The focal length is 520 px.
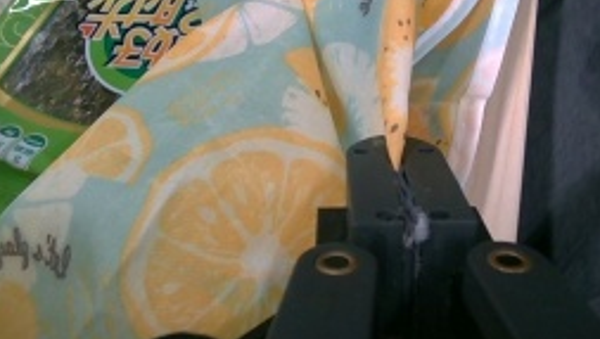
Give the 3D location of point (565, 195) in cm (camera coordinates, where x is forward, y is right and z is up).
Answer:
(23.0, 12.4, -1.2)

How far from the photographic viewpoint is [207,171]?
10.1cm

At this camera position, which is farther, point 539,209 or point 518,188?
point 539,209

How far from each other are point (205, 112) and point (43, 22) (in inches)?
3.86

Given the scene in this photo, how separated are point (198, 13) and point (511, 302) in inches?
5.44

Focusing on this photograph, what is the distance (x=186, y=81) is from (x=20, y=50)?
8.6 cm

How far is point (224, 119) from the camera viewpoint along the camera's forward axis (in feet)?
0.353

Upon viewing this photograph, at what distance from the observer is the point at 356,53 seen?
0.108m

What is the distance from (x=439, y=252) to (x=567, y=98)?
7.98 inches

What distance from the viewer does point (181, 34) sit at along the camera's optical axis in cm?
16.7

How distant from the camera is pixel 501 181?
0.156 m

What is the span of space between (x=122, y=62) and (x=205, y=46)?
0.057 metres

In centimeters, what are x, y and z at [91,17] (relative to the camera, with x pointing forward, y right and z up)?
(17.4, -6.8, 5.0)

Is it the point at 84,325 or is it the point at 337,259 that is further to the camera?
the point at 84,325

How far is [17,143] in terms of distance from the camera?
0.161 metres

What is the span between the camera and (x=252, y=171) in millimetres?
101

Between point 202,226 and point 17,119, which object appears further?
point 17,119

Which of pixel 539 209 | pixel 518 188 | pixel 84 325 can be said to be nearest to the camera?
pixel 84 325

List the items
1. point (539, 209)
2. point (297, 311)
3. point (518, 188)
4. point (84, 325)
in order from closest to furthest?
point (297, 311) < point (84, 325) < point (518, 188) < point (539, 209)

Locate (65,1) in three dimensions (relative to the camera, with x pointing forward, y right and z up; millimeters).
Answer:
(177, -78, 57)

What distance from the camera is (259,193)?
0.100 meters

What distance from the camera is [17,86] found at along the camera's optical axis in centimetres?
16.9
